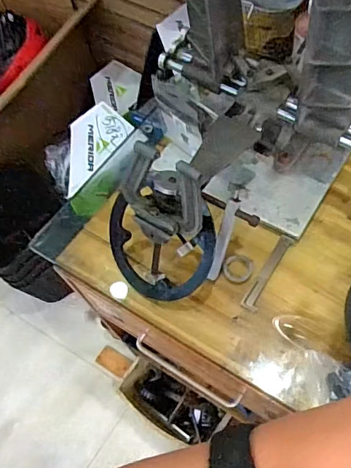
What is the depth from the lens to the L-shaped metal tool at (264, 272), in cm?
66.5
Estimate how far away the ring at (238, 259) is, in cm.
66.7
